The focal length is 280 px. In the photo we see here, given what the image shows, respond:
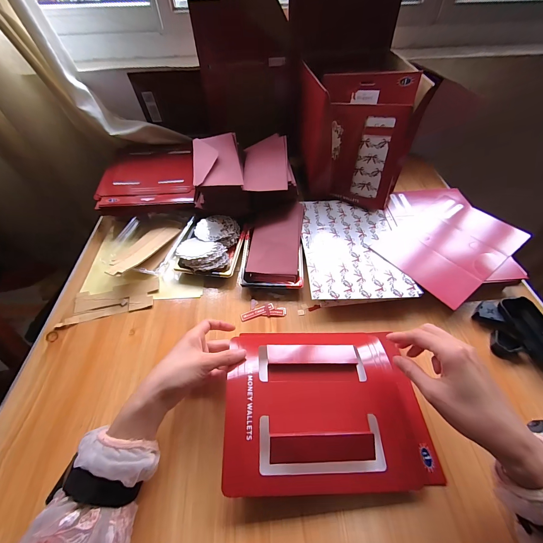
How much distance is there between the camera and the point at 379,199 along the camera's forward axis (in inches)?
22.18

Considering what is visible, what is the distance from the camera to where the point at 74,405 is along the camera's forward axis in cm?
38.3

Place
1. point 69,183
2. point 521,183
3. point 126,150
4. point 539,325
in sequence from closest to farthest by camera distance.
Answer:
point 539,325, point 126,150, point 69,183, point 521,183

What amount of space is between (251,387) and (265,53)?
690mm

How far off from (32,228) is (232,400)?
1018 millimetres

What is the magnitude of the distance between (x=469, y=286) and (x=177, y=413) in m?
0.496

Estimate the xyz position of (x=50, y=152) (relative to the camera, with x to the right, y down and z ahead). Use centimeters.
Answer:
(-57.4, -30.8, 71.5)

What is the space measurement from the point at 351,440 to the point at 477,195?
4.817 ft

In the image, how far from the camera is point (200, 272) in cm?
50.8

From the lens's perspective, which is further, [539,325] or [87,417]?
[539,325]

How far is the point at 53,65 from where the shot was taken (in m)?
0.540

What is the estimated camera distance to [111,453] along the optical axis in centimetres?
27.2

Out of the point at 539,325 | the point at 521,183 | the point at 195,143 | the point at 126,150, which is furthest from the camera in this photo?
the point at 521,183

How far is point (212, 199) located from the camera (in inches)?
22.69

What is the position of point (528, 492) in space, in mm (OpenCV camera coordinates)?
(227, 195, 243)

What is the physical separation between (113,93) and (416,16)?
2.436 feet

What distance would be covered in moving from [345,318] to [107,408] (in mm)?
374

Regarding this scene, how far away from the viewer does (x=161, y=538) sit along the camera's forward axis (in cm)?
29.4

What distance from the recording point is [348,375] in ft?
1.240

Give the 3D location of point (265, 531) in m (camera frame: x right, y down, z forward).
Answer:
(-0.006, 0.280, 0.296)

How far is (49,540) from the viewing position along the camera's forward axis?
23.8 centimetres

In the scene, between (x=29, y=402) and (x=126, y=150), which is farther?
(x=126, y=150)

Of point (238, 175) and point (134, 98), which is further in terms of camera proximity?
point (134, 98)
